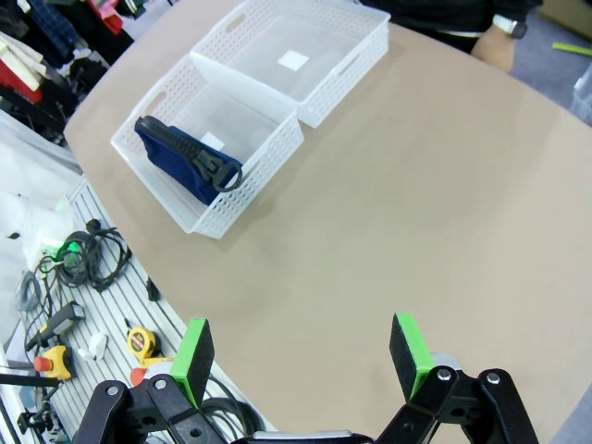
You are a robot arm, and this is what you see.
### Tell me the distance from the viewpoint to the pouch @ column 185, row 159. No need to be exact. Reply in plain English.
The camera is 424 mm from the pouch @ column 185, row 159.

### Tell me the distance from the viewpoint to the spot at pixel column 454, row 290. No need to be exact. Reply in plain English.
The camera is 354 mm from the spot at pixel column 454, row 290.

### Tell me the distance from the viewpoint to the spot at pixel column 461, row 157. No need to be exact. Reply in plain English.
The camera is 397 mm from the spot at pixel column 461, row 157.

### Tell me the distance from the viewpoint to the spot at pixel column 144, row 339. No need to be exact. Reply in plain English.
The camera is 577 mm from the spot at pixel column 144, row 339.

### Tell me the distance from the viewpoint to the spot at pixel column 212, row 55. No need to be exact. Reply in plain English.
The camera is 561 mm from the spot at pixel column 212, row 55.

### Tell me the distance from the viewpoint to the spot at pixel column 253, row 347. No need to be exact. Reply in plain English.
The camera is 409 mm from the spot at pixel column 253, row 347.

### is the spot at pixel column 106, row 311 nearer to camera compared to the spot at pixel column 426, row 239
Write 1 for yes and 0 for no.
0

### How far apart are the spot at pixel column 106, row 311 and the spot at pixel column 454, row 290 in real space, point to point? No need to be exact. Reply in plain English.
711 mm or so.

